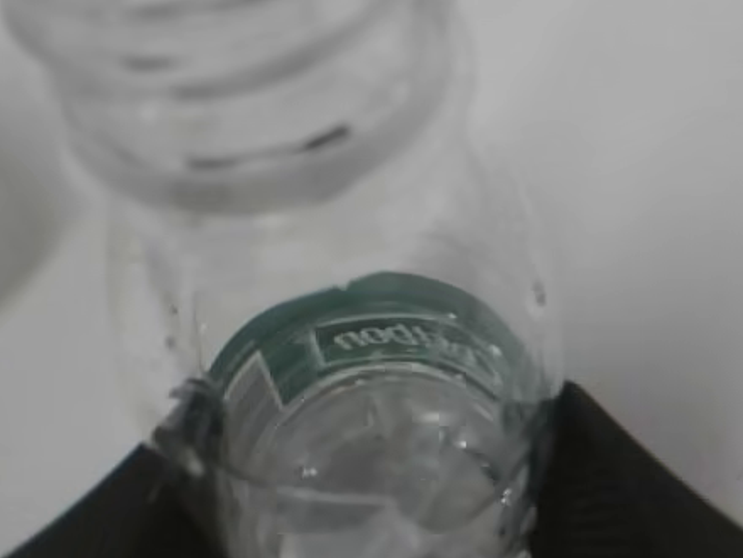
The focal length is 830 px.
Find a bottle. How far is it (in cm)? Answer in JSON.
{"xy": [218, 53], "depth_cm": 28.9}
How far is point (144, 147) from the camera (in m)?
0.278
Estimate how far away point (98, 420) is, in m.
0.228
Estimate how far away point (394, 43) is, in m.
0.289
